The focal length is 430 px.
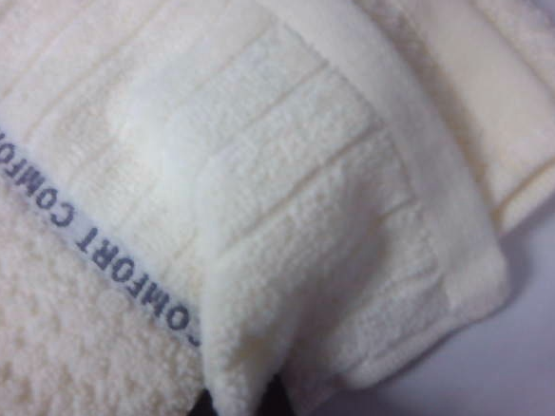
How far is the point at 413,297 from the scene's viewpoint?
100 millimetres

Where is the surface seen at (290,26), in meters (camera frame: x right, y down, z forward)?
(0.003, -0.047, 0.112)

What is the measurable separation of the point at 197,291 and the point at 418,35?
0.086 meters

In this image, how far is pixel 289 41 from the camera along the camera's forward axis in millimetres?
111

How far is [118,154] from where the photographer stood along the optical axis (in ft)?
0.385

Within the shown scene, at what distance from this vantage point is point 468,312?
99 millimetres

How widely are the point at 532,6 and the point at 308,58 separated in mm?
58

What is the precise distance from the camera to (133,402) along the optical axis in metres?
0.103

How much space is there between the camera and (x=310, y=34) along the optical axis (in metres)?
0.110

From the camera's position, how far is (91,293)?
0.112 metres

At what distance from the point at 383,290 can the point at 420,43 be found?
6.4cm

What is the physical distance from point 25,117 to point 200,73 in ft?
0.166

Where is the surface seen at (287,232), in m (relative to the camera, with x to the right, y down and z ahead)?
(0.002, 0.005, 0.096)

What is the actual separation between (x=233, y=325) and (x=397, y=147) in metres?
0.056

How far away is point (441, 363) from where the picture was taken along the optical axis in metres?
0.100

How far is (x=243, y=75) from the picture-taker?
109 mm

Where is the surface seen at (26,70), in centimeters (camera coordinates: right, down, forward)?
(-7.1, -3.9, 12.4)
